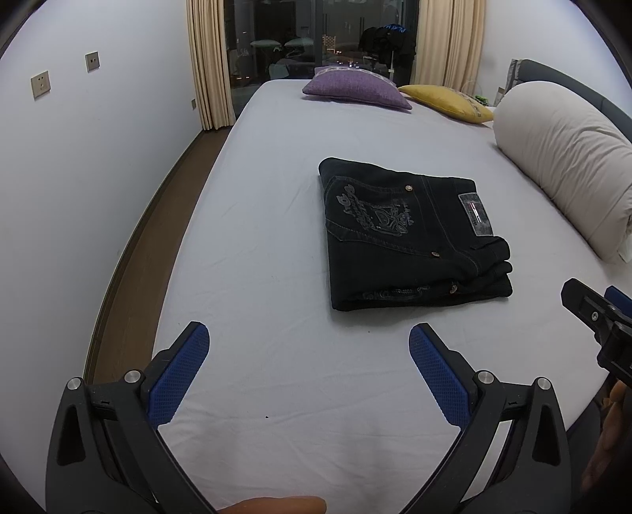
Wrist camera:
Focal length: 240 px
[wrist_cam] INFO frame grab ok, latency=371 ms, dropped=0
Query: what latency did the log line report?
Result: 371 ms
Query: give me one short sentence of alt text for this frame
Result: A folded black garment lies on a white bed in front of an open gripper.
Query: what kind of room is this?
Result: a bedroom
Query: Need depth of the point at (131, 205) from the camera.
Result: 1222 mm from the camera.
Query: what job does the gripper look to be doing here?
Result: folding clothes, by the look of it
